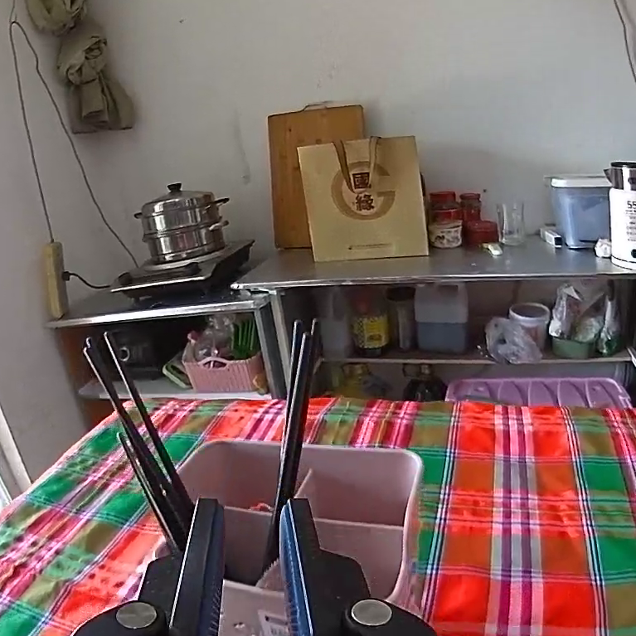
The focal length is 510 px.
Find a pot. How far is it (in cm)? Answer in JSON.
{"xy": [179, 225], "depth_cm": 139.8}
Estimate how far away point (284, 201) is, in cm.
152.8
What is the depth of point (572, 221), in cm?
108.6
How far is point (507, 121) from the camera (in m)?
1.200
